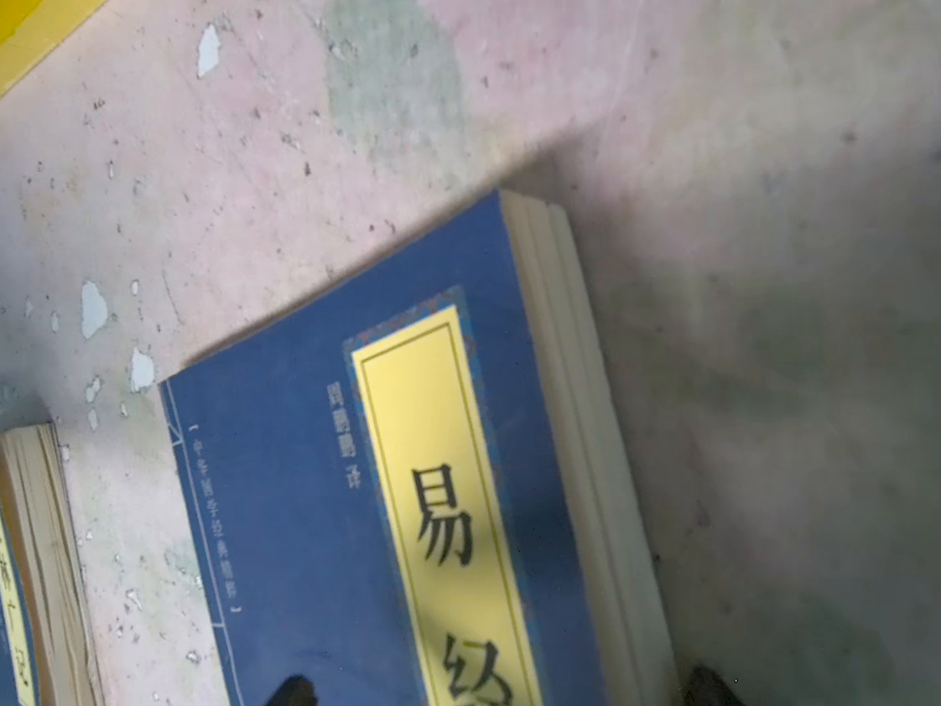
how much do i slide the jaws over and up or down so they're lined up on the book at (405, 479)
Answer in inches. 0.6 in left; 0.8 in up.
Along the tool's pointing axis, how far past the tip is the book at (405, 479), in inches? 1.2 in.
